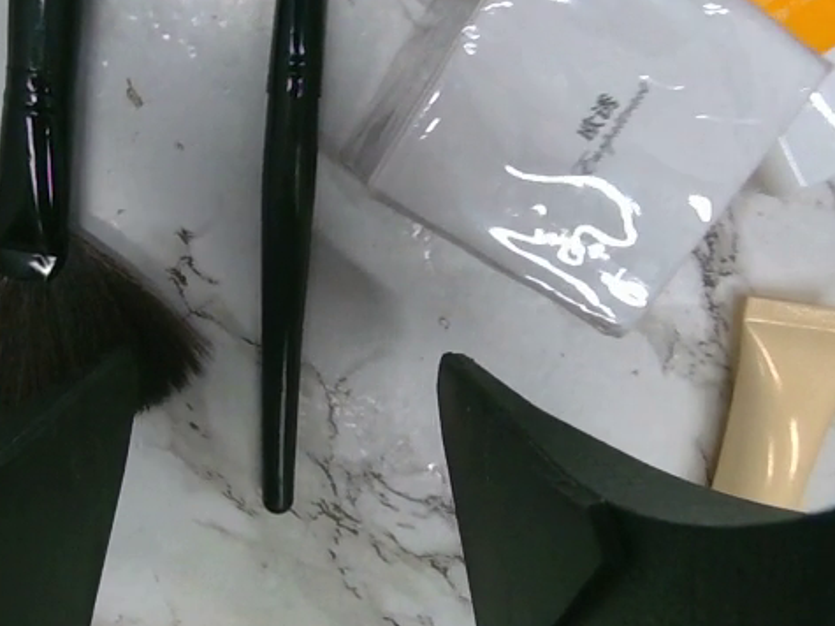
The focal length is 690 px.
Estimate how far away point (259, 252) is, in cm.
16.3
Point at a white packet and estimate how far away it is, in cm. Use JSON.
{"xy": [593, 132], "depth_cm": 11.2}
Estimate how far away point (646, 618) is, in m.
0.059
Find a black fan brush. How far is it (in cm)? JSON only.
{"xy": [30, 115], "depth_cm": 14.0}
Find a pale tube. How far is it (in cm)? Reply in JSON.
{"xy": [786, 398], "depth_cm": 16.9}
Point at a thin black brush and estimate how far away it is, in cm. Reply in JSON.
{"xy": [285, 185], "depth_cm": 15.3}
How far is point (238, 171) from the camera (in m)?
0.157
